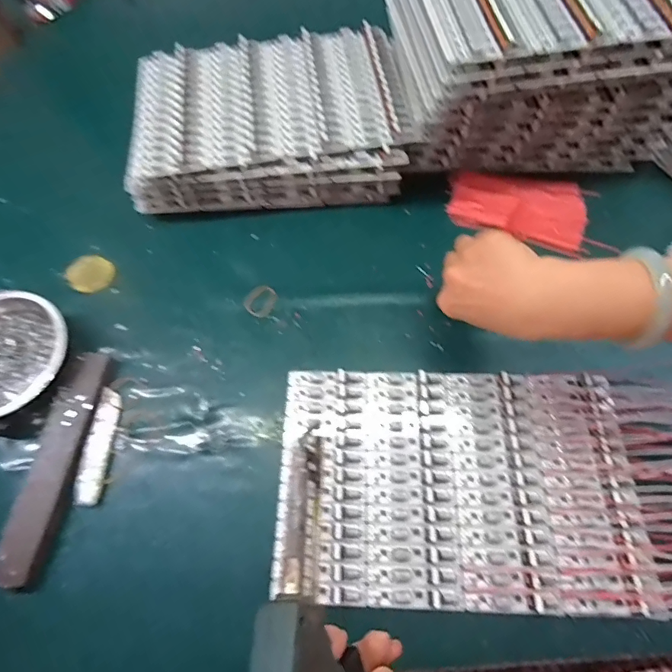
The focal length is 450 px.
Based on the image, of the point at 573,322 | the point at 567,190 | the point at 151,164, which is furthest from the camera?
the point at 567,190

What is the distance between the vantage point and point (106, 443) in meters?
0.407

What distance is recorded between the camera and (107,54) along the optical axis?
78.6cm

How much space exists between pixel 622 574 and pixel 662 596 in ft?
0.106

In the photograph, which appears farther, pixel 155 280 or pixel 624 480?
pixel 155 280

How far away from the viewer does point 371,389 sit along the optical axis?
0.425m

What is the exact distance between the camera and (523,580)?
1.148ft

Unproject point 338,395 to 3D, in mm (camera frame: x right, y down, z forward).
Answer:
(2, 56, 416)

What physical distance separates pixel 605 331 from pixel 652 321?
2.7 cm

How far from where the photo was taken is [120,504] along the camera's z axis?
15.34 inches

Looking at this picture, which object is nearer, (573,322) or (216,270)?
(573,322)

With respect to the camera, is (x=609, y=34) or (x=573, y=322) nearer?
(x=573, y=322)

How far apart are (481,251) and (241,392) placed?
0.250m

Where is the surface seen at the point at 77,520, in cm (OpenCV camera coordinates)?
(-22.2, 15.8, 38.2)

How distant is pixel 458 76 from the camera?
398 mm

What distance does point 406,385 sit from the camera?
0.424m

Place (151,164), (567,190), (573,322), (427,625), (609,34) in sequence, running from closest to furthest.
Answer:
(573,322) < (427,625) < (609,34) < (151,164) < (567,190)

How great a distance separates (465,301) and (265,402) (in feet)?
0.669

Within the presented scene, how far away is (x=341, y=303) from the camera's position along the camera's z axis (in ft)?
1.541

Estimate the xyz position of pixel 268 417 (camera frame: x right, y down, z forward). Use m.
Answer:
(-0.063, 0.076, 0.416)

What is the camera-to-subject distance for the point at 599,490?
14.84 inches

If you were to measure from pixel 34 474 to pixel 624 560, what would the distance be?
0.490m

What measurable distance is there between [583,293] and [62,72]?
879 mm
